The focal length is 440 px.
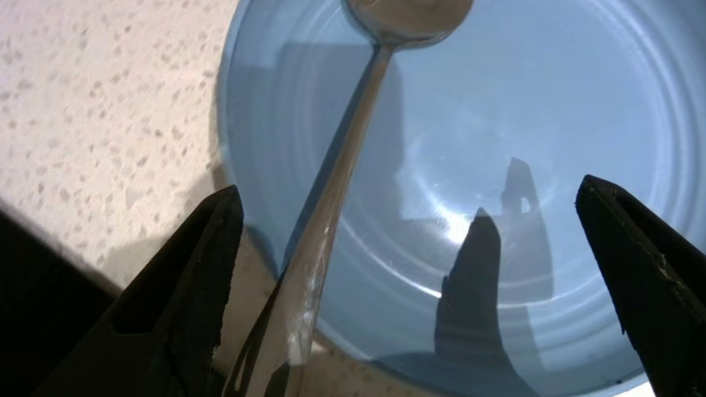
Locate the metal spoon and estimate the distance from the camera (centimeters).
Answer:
(343, 169), 14.2 centimeters

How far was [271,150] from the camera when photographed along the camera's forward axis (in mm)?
150

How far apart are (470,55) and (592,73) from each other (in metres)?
0.049

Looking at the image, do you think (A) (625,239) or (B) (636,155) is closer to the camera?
(A) (625,239)

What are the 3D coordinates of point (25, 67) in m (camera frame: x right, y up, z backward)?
(-0.119, 0.048, -0.166)

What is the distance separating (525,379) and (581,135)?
0.093 meters

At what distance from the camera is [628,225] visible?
91 millimetres

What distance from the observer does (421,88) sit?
6.51 inches

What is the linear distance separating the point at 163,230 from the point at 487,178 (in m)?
0.118

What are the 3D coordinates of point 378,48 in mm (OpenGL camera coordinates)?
(10, 56, -166)

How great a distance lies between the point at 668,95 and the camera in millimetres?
167

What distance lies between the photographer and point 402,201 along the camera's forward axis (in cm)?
15.9

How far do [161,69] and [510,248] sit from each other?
5.74 inches

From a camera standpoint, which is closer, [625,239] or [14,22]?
[625,239]

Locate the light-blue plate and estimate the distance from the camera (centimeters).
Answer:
[548, 137], 16.6 centimeters

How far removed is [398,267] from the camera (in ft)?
0.504

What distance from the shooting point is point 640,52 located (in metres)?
0.170

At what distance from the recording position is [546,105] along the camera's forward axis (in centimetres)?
16.8
